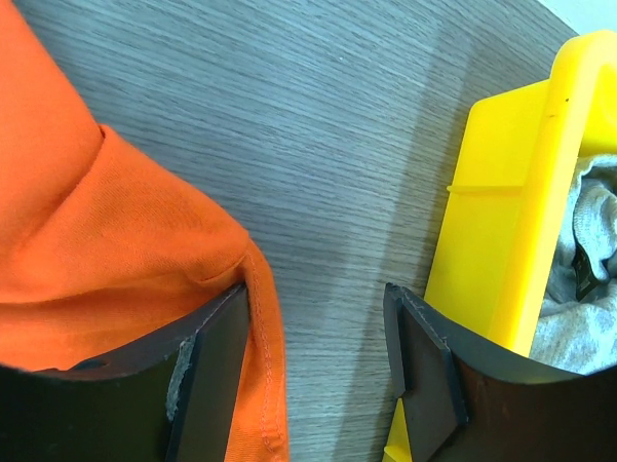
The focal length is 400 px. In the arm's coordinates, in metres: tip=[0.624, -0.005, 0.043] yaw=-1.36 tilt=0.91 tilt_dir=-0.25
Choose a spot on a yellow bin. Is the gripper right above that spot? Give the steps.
Yellow bin: pixel (526, 136)
Where the gripper would land: (295, 286)
Error right in the picture ≈ 0.081 m
Error up in the picture ≈ 0.062 m
Picture right, in the arm's axes = (cos(yaw), sin(yaw)) = (cos(-1.36), sin(-1.36)) = (0.209, -0.978)
Picture up, in the arm's axes = (-sin(yaw), cos(yaw)) = (0.978, 0.209)
Move = error right × picture right + error up × picture up = 0.081 × (0.209, -0.978) + 0.062 × (0.978, 0.209) = (0.078, -0.066) m
Goal = tip + move = (0.624, -0.005) + (0.078, -0.066) = (0.702, -0.071) m
Distance to move = √(0.078² + (-0.066)²) = 0.102 m
Lined up (within 0.02 m)? 0.102 ≥ 0.02, so no
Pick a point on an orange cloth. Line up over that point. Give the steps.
Orange cloth: pixel (111, 248)
Where the gripper would land: (295, 286)
Error right in the picture ≈ -0.066 m
Error up in the picture ≈ 0.019 m
Picture right, in the arm's axes = (cos(yaw), sin(yaw)) = (cos(-1.36), sin(-1.36)) = (0.209, -0.978)
Picture up, in the arm's axes = (-sin(yaw), cos(yaw)) = (0.978, 0.209)
Move = error right × picture right + error up × picture up = -0.066 × (0.209, -0.978) + 0.019 × (0.978, 0.209) = (0.005, 0.069) m
Goal = tip + move = (0.624, -0.005) + (0.005, 0.069) = (0.629, 0.064) m
Distance to move = √(0.005² + 0.069²) = 0.069 m
Lined up before the move (within 0.02 m)? 0.069 ≥ 0.02, so no
